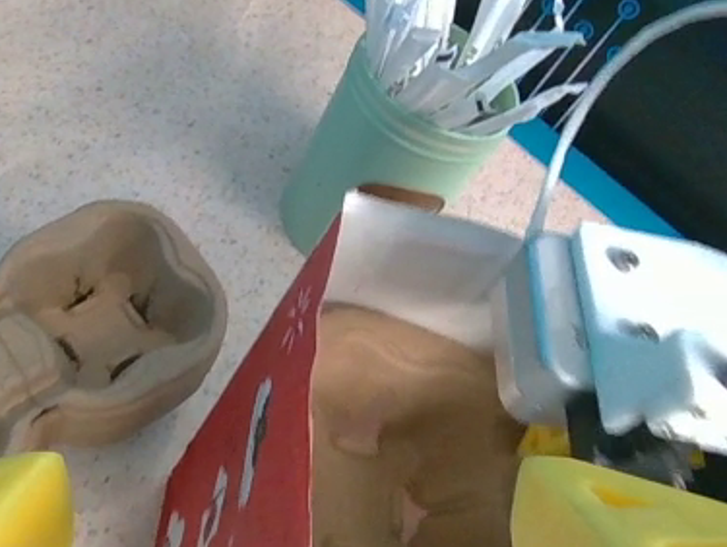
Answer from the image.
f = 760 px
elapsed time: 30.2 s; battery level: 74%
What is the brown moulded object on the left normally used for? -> Holding drink cups
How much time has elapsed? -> 30.2 s
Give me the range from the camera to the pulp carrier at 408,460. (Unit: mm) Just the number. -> 298
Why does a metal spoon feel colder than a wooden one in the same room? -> Metal conducts heat away from your hand faster than wood does.
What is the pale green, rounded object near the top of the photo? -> It is a cylindrical container with thin wrapped items standing in it.
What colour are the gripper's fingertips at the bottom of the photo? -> The gripper's fingertips are yellow.
